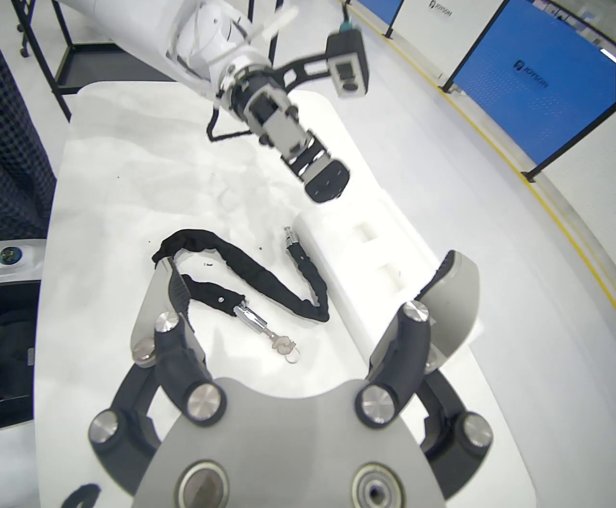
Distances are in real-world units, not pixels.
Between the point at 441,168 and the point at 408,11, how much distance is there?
2657mm

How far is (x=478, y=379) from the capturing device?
0.356 m

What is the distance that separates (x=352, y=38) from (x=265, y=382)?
394mm

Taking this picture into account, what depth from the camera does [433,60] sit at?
107.35 inches

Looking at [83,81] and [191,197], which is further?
[83,81]

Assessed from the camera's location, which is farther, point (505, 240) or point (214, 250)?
point (505, 240)

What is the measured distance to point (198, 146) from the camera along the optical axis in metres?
0.450

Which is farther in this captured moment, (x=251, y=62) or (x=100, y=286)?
(x=100, y=286)

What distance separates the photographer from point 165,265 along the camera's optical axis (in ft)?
0.344

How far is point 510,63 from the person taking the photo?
6.880ft

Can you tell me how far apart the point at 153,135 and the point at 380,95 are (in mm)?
2316

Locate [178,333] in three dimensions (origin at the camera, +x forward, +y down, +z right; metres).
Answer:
(0.077, 0.031, -0.041)

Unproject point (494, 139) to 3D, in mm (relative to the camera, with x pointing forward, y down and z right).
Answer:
(2369, -1144, 2155)

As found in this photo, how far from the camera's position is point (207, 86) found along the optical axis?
0.281 meters

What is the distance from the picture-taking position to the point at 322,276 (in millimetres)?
359

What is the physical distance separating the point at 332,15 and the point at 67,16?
2981mm

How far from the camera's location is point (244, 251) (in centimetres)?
36.5
